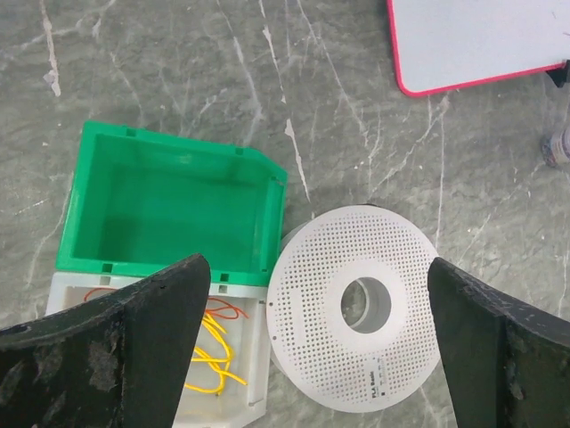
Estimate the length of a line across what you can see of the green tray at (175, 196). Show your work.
Physical size ≈ 18.0 cm
Edge pixels: (70, 194), (281, 225)
Size in pixels = √((281 − 70)² + (225 − 194)²) = 213 px
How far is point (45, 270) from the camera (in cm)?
34.7
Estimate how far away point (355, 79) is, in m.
0.492
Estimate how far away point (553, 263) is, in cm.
56.4
